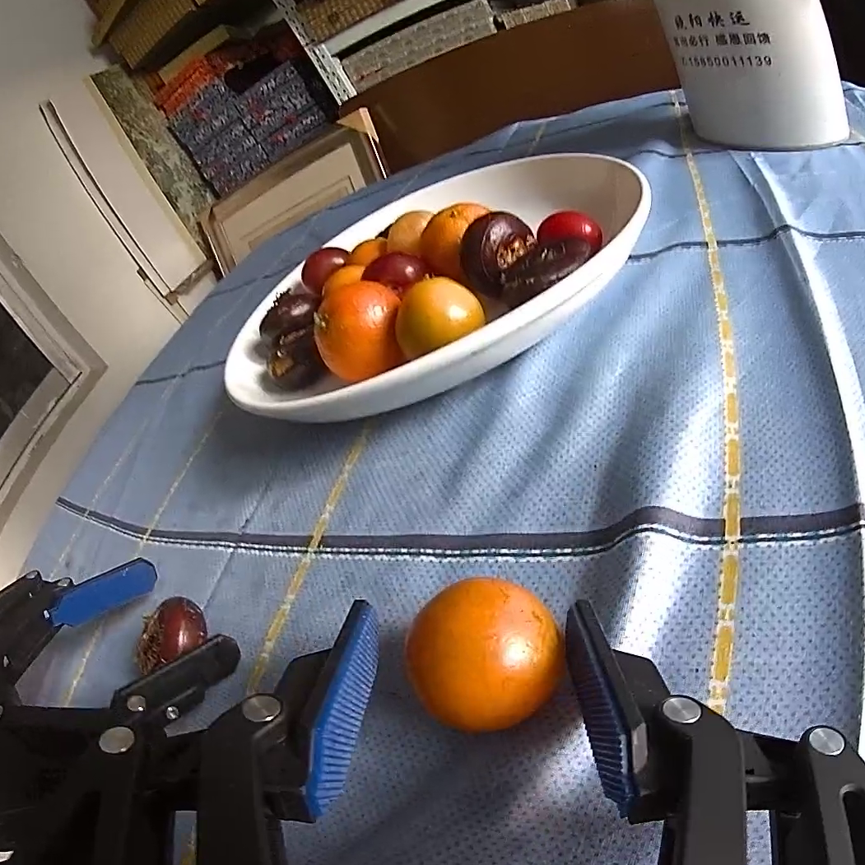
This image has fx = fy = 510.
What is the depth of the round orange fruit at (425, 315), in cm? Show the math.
Actual size ≈ 3.4 cm
Endpoints: (396, 329), (474, 294)
Size in pixels = √((474 − 396)² + (329 − 294)²) = 85 px
Distance from the camera = focal length × actual size / size in pixels = 510 × 3.4 / 85 = 20.4 cm
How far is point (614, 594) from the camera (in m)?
0.130
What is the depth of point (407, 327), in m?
0.194
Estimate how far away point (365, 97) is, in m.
0.963
